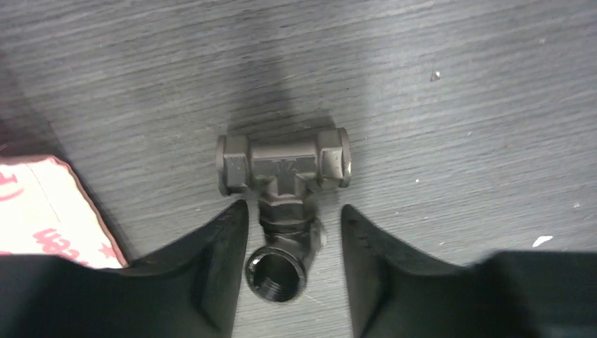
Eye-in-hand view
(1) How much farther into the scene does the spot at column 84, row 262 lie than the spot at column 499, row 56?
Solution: about 2.6 centimeters
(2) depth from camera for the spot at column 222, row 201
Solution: about 15.3 centimeters
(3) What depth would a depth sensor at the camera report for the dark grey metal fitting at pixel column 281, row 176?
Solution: about 12.1 centimeters
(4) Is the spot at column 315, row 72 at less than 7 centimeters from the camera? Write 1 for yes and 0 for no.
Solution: 0
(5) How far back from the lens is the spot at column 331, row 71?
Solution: about 12.6 centimeters
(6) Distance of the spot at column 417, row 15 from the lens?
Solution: about 11.8 centimeters
